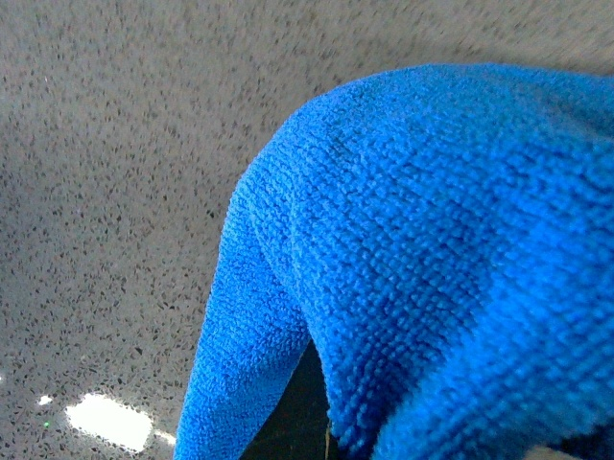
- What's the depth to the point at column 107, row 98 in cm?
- It's 20.1 cm away.
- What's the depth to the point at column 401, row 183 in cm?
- It's 6.1 cm away.
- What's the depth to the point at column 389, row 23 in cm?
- It's 18.0 cm away.
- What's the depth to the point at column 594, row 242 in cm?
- It's 5.3 cm away.
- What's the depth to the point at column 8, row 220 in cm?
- It's 20.3 cm away.
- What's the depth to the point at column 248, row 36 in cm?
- It's 19.1 cm away.
